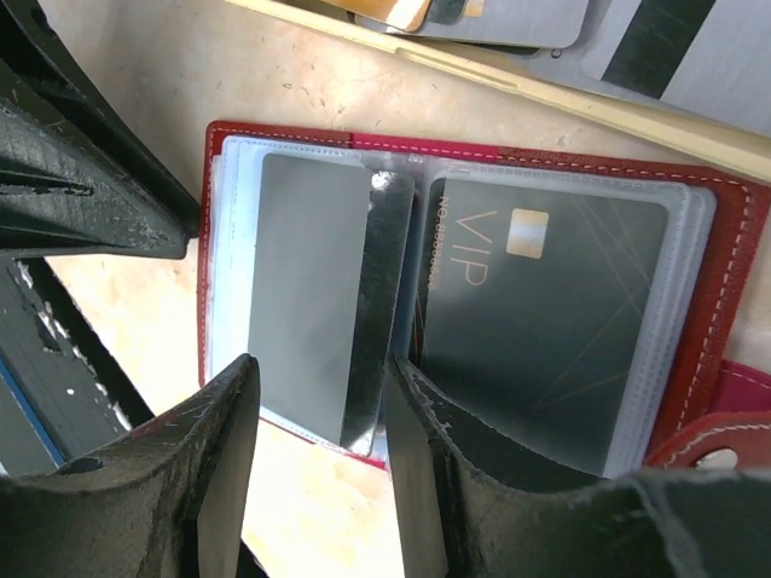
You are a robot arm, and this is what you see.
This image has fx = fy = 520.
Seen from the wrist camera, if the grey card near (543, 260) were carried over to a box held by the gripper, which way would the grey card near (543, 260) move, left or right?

left

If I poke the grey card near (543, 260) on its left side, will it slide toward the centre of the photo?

no

